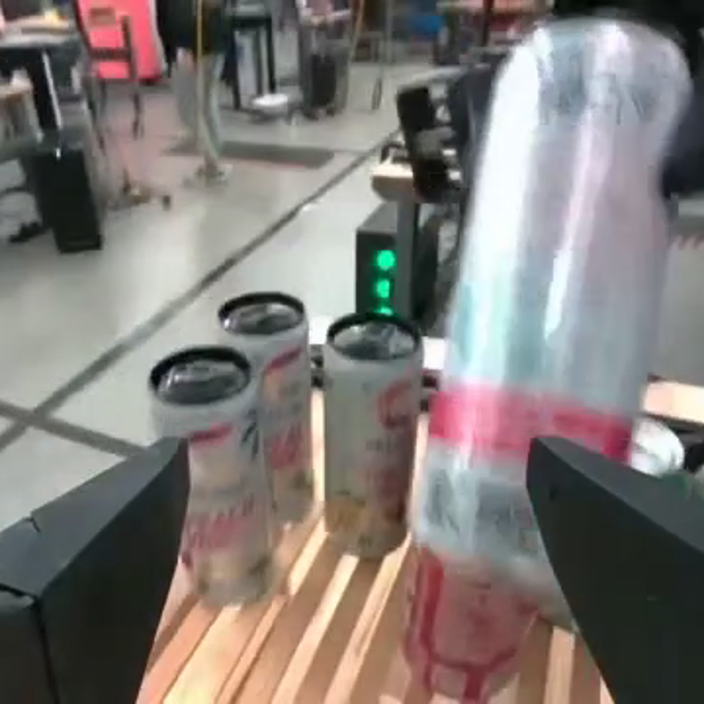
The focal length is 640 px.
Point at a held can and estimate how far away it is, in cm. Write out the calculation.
Position in the image: (536, 335)
Endpoints: (453, 295), (655, 331)
Size in pixels = √((655 − 453)² + (331 − 295)²) = 205 px
True size ≈ 5.3 cm
Depth = focal length × true size / size in pixels = 640 × 5.3 / 205 = 16.5 cm
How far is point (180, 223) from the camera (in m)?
3.764
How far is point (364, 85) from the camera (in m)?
5.810
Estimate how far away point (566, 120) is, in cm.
16.6
